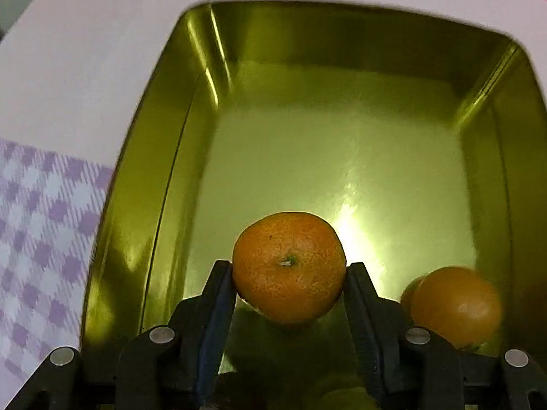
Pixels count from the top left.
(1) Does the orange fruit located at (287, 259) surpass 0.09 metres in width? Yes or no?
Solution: No.
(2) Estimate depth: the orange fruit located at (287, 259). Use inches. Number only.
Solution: 4.3
